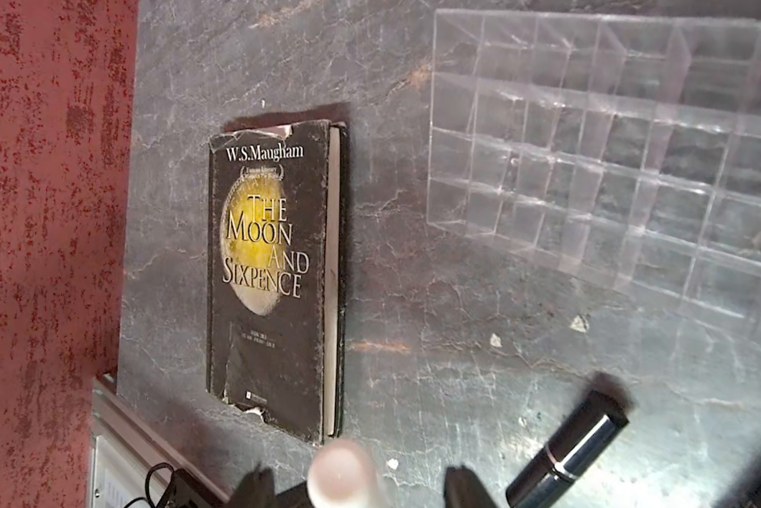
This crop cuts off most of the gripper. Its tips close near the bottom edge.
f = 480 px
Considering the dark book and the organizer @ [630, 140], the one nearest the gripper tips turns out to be the organizer.
